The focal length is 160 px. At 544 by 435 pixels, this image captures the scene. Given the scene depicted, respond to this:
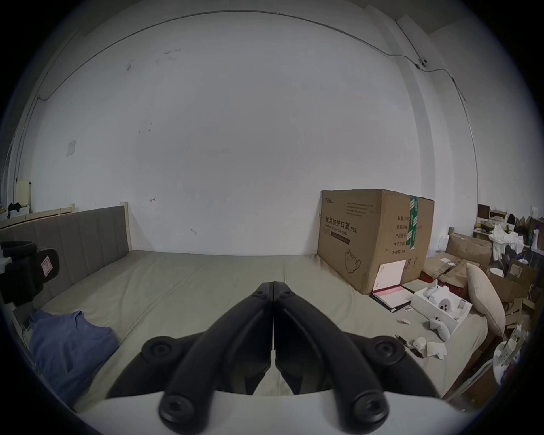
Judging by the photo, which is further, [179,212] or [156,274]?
[179,212]

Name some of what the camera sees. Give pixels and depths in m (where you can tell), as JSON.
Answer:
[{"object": "white tray", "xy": [441, 305]}, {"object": "big cardboard box", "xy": [374, 234], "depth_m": 0.618}, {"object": "notebook", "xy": [388, 279], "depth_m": 0.636}]

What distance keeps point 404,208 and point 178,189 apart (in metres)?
1.356

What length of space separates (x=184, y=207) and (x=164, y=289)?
60.6 cm

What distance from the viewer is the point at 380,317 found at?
0.454m

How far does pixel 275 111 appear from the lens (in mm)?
1018

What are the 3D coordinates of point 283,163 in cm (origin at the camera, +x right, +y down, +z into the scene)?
(8.1, -38.2, 108.9)

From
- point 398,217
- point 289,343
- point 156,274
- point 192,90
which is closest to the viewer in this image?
point 289,343

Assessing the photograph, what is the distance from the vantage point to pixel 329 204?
3.454 ft

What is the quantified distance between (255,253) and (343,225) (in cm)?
63.8

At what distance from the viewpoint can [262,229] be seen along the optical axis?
113.3cm

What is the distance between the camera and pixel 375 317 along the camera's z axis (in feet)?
1.504

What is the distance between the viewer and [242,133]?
1.014m

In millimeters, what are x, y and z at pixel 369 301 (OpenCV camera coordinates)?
(435, 373, 574)

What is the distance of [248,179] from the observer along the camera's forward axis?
1.068 m

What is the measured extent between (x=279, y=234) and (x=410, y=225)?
0.847m

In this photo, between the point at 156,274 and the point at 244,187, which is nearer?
the point at 156,274

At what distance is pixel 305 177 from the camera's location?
1126mm
